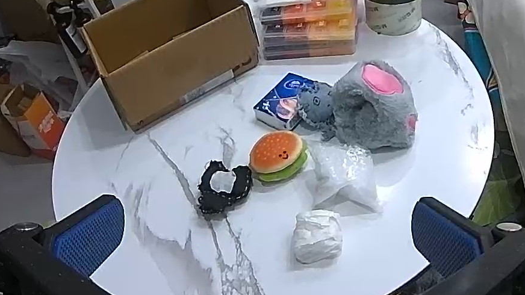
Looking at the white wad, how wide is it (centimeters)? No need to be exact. About 4 cm, judging by the image.
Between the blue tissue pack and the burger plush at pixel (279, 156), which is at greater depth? The more distant is the blue tissue pack.
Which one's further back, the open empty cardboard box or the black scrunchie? The open empty cardboard box is farther.
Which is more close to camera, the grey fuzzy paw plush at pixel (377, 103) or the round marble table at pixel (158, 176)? The grey fuzzy paw plush is closest.
